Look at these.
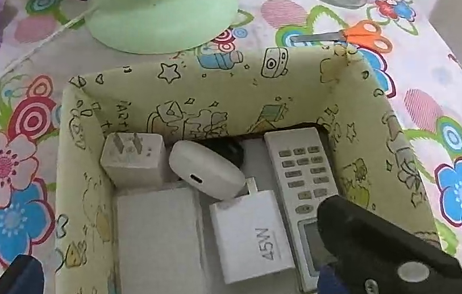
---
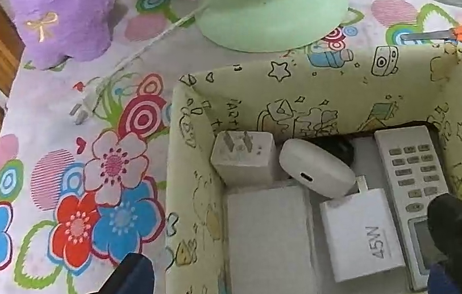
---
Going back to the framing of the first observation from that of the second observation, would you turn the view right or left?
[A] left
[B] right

[B] right

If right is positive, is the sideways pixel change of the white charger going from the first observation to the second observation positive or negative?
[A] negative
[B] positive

[B] positive

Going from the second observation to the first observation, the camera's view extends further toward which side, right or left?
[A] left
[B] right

[B] right

